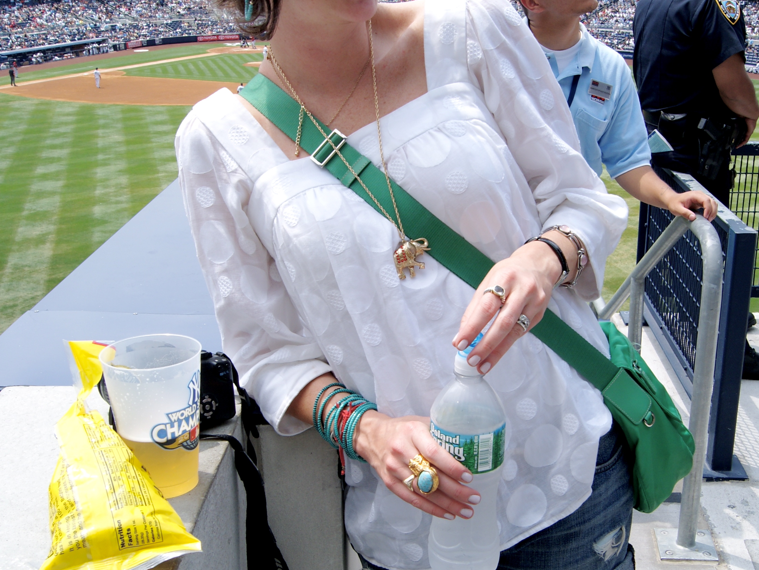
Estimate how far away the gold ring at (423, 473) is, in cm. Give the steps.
Endpoints: (421, 455), (421, 494)
Actual size ≈ 3.6 cm
Apparent size = 494 − 455 = 39 px
Focal length ≈ 1000 px
Depth = focal length × actual size ÷ apparent size = 1000 × 3.6 ÷ 39 = 92.3 cm
